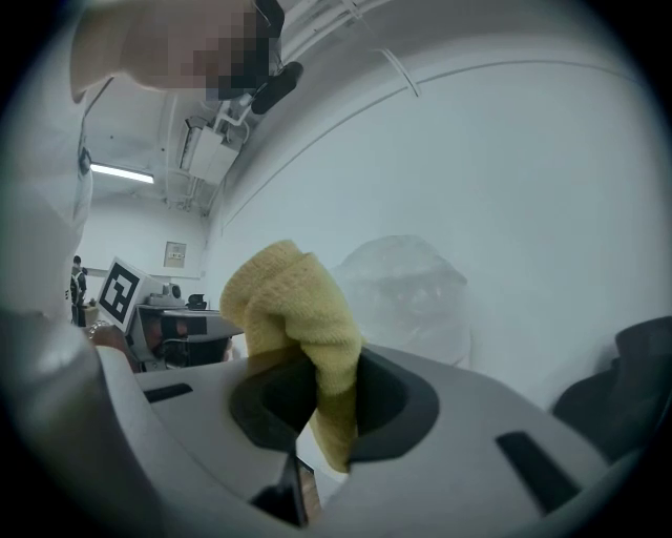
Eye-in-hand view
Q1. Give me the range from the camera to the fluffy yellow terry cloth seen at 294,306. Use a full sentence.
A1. The estimated depth of the fluffy yellow terry cloth seen at 294,306 from the camera is 8 centimetres.

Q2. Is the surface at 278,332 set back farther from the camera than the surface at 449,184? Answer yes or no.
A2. no

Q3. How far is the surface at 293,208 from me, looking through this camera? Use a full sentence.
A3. The range from the camera to the surface at 293,208 is 84 centimetres.

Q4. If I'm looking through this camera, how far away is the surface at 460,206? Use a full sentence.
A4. The range from the camera to the surface at 460,206 is 36 centimetres.

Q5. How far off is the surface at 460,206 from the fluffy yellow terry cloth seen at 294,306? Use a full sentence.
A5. The straight-line distance between the fluffy yellow terry cloth seen at 294,306 and the surface at 460,206 is 50 centimetres.

